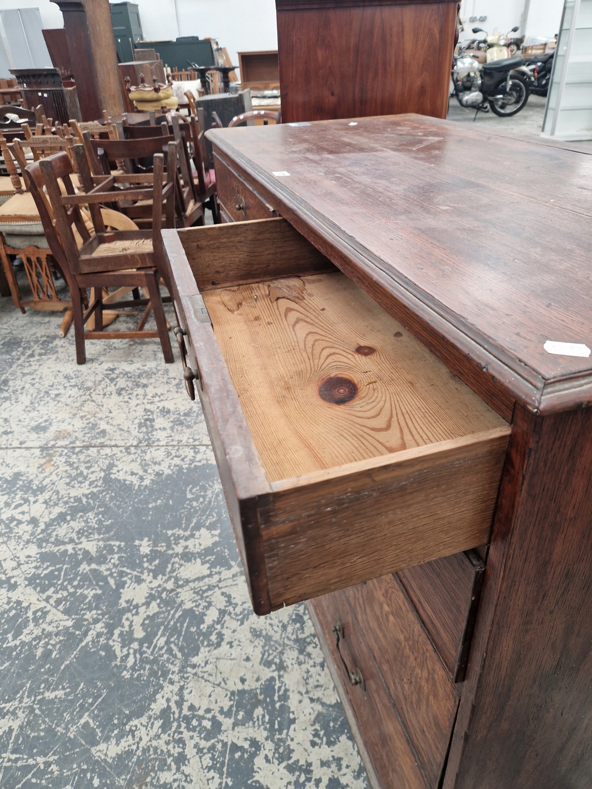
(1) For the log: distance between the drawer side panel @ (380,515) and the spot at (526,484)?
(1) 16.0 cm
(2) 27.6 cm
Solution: 1
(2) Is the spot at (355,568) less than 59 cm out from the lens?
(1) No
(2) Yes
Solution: 1
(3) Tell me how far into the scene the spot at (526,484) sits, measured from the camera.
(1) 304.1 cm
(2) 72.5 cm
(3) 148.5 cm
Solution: 2
